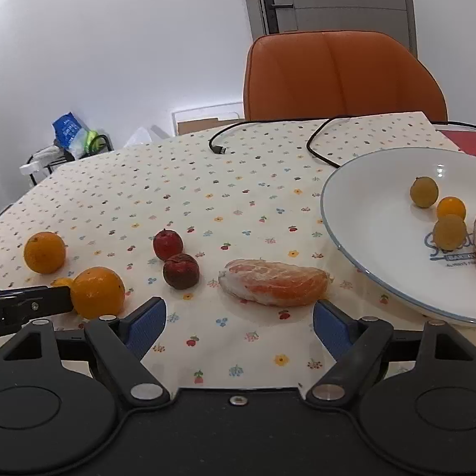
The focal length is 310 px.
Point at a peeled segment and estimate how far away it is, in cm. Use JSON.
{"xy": [267, 283], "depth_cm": 18.1}
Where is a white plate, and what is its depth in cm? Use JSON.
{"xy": [371, 217], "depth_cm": 22.7}
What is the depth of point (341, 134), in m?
0.41
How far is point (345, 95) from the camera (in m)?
0.61
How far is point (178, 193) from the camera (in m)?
0.34
